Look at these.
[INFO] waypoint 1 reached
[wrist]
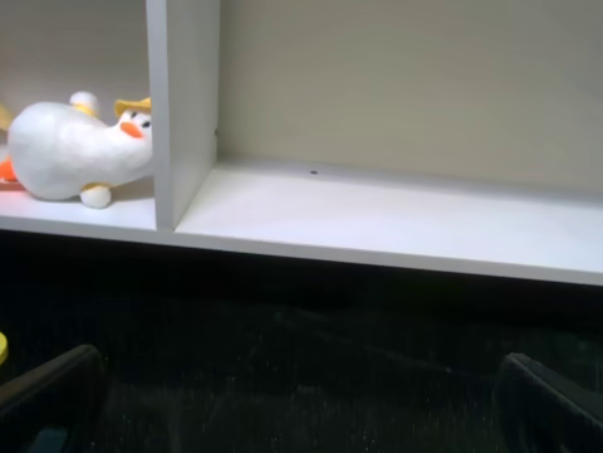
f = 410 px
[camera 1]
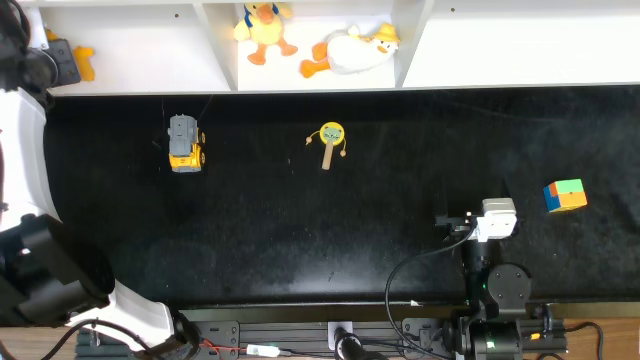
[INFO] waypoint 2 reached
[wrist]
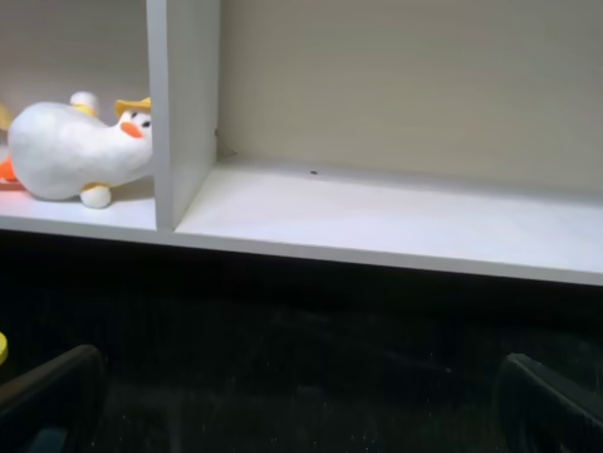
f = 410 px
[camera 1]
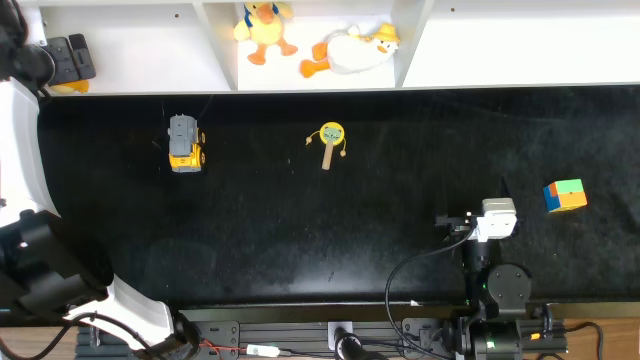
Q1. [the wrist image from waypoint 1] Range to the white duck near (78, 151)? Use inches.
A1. Its depth is about 11.7 in.

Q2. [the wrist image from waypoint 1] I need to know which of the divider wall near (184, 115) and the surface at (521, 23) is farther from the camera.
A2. The surface at (521, 23), I'd say.

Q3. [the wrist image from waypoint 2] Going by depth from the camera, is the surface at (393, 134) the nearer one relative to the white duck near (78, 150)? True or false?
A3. false

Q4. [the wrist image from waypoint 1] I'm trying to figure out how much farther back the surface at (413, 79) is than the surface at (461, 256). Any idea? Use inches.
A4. Roughly 4.5 in farther from the camera.

